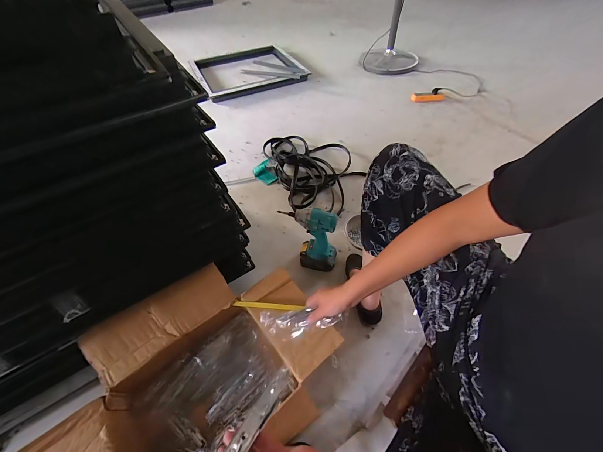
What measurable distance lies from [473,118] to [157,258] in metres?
1.798

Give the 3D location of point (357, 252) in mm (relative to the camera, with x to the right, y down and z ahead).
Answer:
(211, 98, 986)

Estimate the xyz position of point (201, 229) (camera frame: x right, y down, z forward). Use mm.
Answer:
(-226, 8, 587)

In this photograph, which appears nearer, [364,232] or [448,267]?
[448,267]

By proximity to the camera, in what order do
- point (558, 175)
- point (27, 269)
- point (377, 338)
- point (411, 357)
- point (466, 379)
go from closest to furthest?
point (558, 175), point (466, 379), point (27, 269), point (411, 357), point (377, 338)

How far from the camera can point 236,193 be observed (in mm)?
1210

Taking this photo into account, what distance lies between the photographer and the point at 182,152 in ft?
1.550

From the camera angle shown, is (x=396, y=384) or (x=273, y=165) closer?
(x=396, y=384)

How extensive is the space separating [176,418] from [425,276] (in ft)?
2.259

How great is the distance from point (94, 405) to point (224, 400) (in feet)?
0.911

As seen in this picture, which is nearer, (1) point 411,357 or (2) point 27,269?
(2) point 27,269

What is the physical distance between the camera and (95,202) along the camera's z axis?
442 millimetres

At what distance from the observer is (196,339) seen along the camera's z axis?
0.749 meters

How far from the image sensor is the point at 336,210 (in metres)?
1.143

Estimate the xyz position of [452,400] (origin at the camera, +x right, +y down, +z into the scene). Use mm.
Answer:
(214, 247, 370)

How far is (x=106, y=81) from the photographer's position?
271 mm

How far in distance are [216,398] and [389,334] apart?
512 millimetres

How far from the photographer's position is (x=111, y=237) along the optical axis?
496mm

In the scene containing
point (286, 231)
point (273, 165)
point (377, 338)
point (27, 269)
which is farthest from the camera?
point (273, 165)

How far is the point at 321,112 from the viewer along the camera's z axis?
1.640 m

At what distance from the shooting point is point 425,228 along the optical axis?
1.443 ft

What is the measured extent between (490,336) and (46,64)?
1.930 ft

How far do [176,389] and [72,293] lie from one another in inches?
13.92
